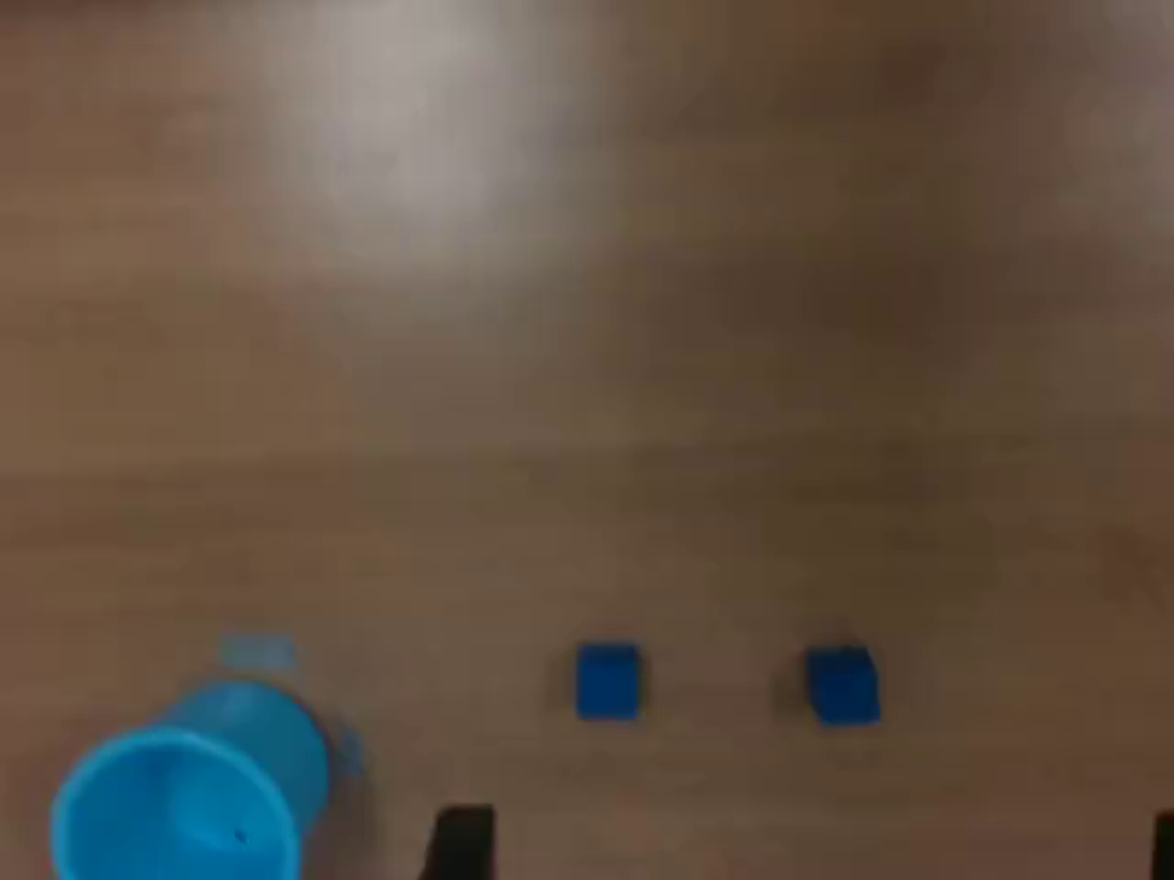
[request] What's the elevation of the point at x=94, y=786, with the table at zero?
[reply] 6.6 cm
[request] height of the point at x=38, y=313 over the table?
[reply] 0.0 cm
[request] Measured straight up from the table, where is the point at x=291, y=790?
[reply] 6.5 cm
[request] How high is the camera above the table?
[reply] 47.3 cm
